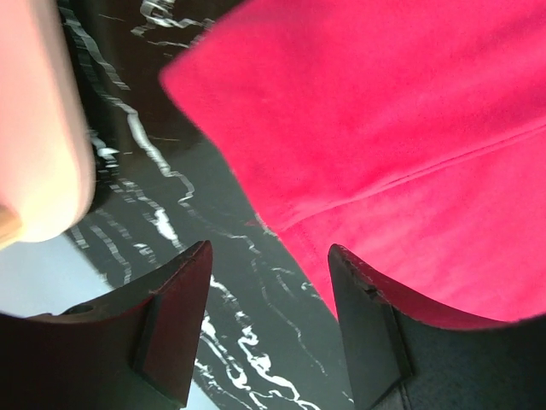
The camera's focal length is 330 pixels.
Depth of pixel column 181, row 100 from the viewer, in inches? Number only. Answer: 7.6
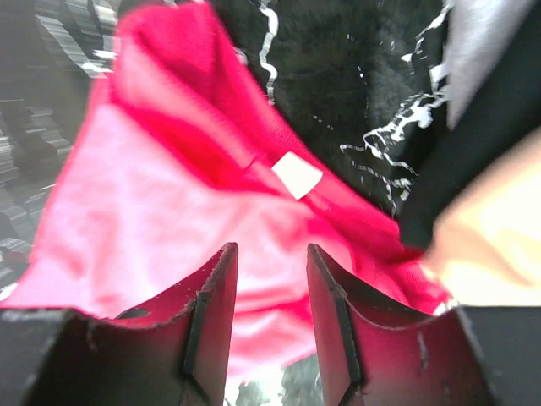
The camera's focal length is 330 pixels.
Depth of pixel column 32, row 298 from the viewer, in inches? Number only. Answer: 9.3
